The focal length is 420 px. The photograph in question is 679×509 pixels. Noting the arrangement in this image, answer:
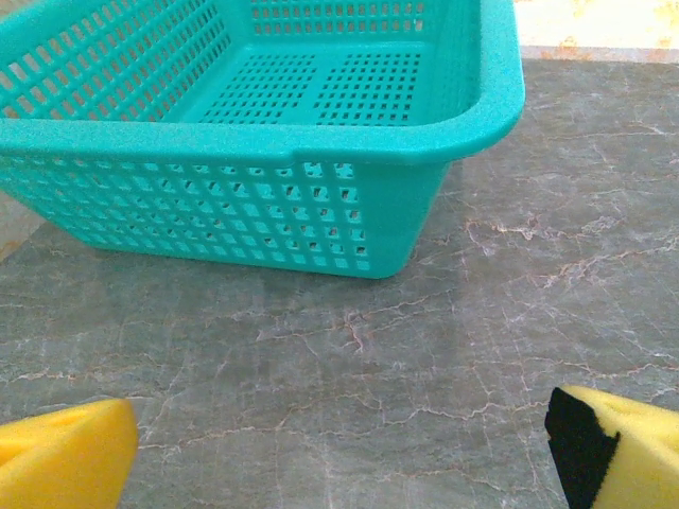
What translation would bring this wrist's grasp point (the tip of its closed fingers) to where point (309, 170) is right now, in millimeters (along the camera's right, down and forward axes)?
(-10, -64, 48)

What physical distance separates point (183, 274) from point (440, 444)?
6.18 inches

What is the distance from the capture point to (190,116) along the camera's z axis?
1.104ft

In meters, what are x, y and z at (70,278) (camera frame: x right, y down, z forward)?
(-0.152, 0.013, 0.238)

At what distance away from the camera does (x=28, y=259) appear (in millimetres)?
253

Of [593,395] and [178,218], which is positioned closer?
[593,395]

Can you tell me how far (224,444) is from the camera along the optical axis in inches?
6.55

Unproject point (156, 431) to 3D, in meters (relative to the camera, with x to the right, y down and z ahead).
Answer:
(-0.074, 0.073, 0.173)

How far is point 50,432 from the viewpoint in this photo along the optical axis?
75mm

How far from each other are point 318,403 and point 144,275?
12.7 cm

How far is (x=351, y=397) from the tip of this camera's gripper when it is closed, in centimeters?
8.4

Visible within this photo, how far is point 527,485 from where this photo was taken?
0.146m

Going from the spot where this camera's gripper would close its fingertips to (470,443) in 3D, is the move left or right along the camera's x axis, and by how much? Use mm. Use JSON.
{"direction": "right", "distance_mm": 50}

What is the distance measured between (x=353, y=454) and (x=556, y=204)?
0.581 ft

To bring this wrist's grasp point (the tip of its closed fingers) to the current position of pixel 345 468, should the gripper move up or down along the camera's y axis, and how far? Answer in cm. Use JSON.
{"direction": "down", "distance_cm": 4.5}

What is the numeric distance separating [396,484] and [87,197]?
17.6cm

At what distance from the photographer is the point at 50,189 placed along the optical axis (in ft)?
0.609

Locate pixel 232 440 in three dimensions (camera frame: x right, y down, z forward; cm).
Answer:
(-4.1, 7.5, 16.7)

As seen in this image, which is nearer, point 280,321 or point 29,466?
point 29,466

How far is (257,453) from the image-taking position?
16.3cm

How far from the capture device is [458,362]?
179 millimetres

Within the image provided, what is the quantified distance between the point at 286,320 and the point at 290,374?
2.9cm

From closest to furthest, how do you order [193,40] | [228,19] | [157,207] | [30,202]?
[157,207]
[30,202]
[193,40]
[228,19]

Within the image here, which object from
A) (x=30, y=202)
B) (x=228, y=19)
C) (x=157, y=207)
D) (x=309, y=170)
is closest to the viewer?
(x=309, y=170)

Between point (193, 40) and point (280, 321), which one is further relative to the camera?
point (193, 40)

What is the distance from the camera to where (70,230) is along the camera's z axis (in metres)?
0.226

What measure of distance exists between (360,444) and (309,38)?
375 mm
